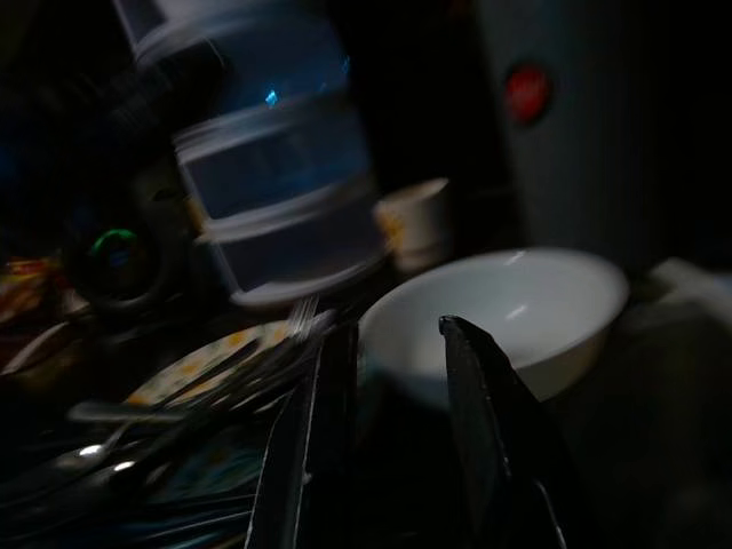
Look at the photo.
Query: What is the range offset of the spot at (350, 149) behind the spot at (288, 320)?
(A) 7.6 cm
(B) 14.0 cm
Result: B
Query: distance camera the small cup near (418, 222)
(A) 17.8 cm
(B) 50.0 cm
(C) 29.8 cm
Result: B
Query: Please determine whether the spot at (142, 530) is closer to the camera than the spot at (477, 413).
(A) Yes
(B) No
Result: B
